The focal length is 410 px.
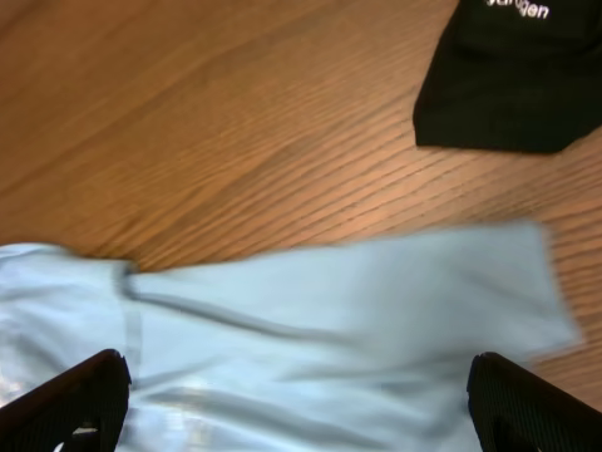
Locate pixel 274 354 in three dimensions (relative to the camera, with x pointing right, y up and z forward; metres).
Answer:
(-0.022, -0.105, 0.333)

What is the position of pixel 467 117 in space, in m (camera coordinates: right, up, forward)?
(0.114, 0.074, 0.279)

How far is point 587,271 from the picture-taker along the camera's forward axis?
0.267 m

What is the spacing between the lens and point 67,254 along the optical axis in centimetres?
40.0

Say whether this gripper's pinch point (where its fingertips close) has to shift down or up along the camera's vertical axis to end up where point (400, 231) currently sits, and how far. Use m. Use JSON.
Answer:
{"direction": "up", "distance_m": 0.030}

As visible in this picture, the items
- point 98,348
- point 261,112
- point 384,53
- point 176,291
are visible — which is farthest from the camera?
point 98,348

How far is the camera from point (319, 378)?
0.322 metres

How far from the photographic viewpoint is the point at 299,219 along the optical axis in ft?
1.075

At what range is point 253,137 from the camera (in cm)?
34.0

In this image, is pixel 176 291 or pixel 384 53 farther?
pixel 176 291

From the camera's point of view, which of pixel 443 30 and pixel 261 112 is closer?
pixel 443 30

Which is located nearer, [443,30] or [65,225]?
[443,30]

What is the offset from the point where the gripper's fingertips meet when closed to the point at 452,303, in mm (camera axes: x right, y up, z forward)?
(110, -21, 198)

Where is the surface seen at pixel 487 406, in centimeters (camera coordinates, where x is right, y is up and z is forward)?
(4.0, -3.9, 8.7)

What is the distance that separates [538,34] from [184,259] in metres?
0.315

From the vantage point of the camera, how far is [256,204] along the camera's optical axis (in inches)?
13.34

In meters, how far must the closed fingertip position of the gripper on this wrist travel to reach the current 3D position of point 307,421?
0.260

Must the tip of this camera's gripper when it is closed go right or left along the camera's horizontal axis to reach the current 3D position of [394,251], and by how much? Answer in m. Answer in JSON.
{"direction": "right", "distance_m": 0.071}

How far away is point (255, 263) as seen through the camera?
339 mm

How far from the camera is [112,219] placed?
15.11 inches

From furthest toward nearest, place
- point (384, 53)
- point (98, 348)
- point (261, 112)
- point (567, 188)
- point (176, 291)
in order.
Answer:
point (98, 348) → point (176, 291) → point (261, 112) → point (384, 53) → point (567, 188)

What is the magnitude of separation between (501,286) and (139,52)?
1.201 ft

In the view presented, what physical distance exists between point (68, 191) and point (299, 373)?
286mm

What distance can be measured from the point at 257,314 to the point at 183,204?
0.117 meters

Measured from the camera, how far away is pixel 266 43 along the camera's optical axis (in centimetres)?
33.7

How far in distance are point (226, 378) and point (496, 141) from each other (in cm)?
28.1

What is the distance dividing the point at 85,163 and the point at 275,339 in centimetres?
25.1
